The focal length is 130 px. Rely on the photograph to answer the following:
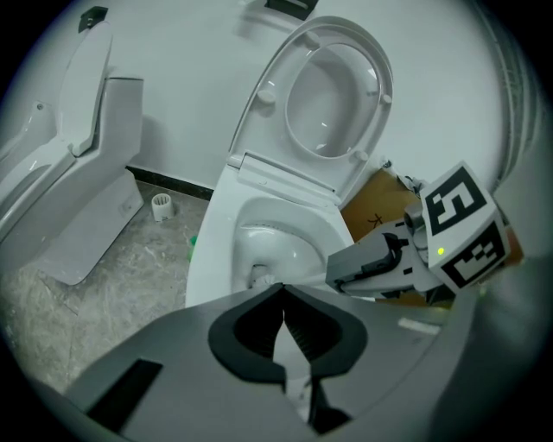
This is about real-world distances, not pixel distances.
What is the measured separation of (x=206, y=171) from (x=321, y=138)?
1.948ft

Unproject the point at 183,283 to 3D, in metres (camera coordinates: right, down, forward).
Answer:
(-0.373, 0.251, 0.422)

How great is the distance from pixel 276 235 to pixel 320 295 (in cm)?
33.7

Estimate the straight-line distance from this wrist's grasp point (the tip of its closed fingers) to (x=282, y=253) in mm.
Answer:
328

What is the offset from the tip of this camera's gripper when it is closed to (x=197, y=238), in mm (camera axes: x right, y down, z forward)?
(-117, -29, 50)

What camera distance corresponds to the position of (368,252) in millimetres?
141

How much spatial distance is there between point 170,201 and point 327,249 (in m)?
0.729

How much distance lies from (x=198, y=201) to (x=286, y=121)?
27.47 inches

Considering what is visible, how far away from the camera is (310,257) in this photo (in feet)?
1.333

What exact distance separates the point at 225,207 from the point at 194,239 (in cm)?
21.1

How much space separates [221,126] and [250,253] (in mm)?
560

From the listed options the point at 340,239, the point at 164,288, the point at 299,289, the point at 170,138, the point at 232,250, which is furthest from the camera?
the point at 170,138

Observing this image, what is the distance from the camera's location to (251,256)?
1.282ft

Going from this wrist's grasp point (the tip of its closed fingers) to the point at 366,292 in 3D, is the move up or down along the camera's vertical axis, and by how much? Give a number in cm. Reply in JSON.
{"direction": "down", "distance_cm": 3.4}

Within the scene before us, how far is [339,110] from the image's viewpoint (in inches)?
11.40

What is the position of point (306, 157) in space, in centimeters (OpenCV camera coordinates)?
(7.6, -16.9, 32.3)

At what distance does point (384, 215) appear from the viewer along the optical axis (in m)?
0.547

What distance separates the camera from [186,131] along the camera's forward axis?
1.561ft

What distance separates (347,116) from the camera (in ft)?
0.976

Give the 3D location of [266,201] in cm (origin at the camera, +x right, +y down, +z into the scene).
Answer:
(-2.7, -4.6, 31.1)

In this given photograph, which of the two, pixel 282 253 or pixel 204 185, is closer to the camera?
pixel 282 253

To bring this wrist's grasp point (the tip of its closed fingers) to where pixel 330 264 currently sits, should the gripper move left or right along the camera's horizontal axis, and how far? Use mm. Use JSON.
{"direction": "right", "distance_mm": 74}

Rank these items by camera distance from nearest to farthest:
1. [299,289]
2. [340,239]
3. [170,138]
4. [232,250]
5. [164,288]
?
1. [299,289]
2. [232,250]
3. [340,239]
4. [164,288]
5. [170,138]

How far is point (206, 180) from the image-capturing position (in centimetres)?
67.0

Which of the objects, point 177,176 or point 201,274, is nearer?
point 201,274

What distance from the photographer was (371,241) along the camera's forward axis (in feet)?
0.490

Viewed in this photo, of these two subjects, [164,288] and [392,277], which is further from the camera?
[164,288]
